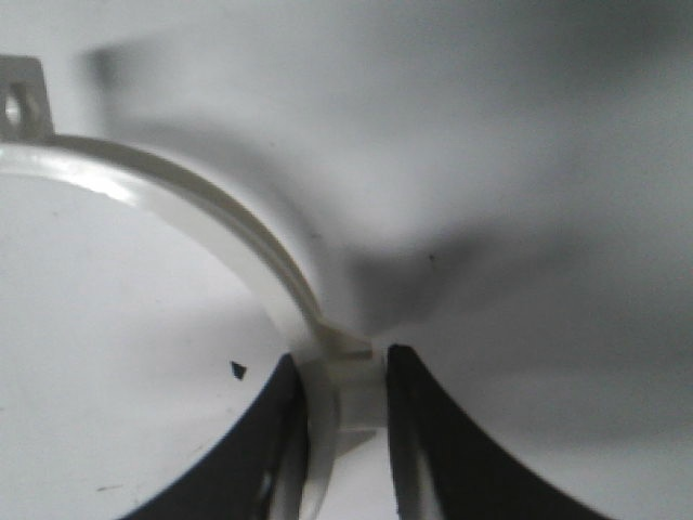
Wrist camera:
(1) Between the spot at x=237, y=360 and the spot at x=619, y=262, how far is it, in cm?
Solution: ~10.2 cm
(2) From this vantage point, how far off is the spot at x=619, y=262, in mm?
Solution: ~135 mm
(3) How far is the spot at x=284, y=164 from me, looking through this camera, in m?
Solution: ~0.131 m
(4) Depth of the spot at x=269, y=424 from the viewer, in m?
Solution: ~0.083 m
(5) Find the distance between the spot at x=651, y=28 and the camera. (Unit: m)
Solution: ~0.120 m
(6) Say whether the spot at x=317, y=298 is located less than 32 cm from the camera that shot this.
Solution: yes
